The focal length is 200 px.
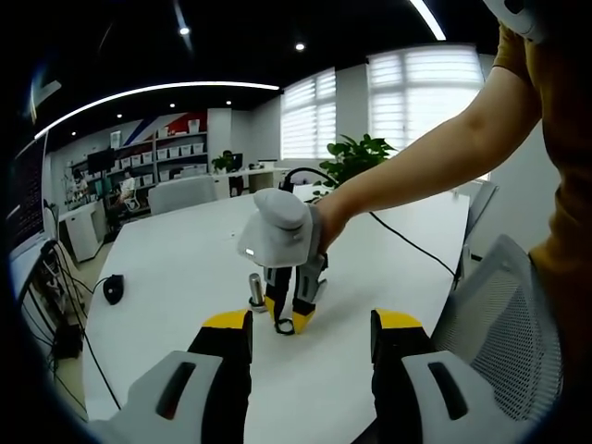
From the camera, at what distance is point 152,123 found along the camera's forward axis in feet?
10.387

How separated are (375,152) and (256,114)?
4.981 metres

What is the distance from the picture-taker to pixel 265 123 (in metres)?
4.442

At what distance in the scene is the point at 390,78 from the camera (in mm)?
1936

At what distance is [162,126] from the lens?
3.344 metres

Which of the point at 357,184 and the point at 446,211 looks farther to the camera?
the point at 446,211

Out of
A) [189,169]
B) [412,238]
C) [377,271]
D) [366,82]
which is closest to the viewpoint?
[377,271]

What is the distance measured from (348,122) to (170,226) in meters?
2.839

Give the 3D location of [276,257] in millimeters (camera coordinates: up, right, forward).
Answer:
(-29, -27, 180)

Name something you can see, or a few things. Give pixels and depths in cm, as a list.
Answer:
- washer (285, 326): 27.1 cm
- bolt (256, 289): 28.6 cm

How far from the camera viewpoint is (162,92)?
9.360 ft

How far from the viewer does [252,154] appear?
516.4 cm

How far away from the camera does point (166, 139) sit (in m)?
3.388

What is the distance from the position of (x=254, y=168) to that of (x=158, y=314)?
10.925 feet

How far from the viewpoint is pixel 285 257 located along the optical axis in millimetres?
184

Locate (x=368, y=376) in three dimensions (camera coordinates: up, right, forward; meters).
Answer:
(-0.188, 0.079, 0.182)

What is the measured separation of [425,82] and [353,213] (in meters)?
2.670

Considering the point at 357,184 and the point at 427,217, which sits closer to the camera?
the point at 357,184
